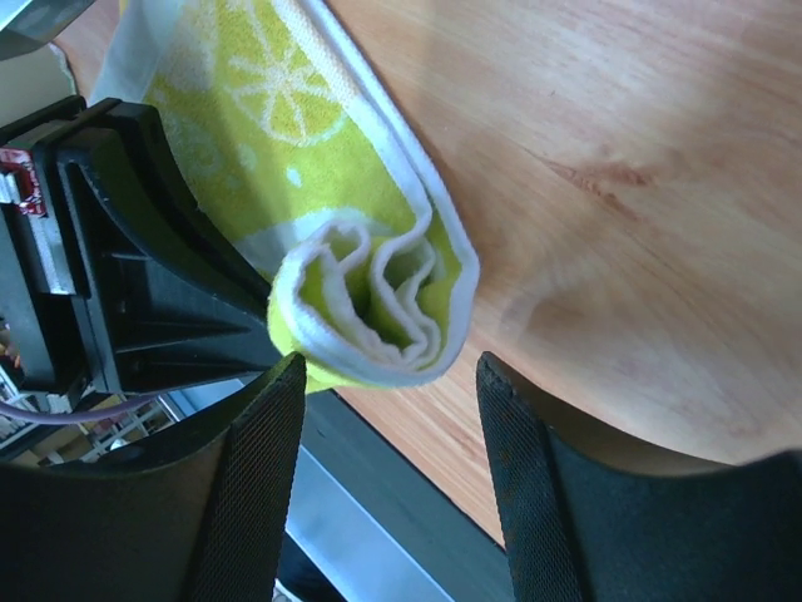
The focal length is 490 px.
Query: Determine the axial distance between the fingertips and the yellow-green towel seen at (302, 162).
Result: around 6 cm
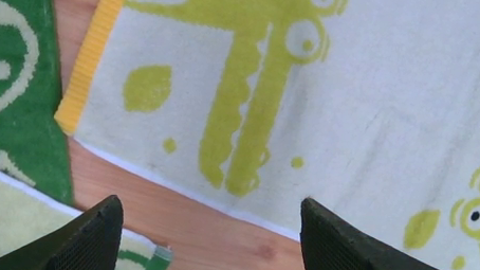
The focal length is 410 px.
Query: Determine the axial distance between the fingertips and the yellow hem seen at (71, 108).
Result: around 12 cm
